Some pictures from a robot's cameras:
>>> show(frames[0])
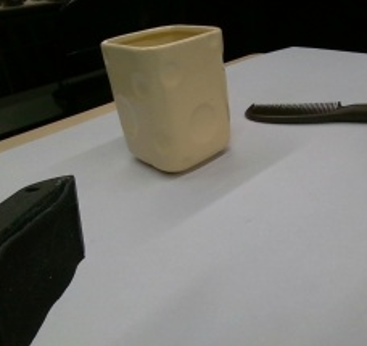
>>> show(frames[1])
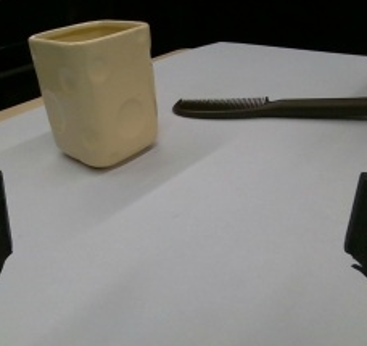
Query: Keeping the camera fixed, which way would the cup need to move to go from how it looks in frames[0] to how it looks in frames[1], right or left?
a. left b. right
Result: a
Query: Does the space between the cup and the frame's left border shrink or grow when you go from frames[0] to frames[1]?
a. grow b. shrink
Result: b
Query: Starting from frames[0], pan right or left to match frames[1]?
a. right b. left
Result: a
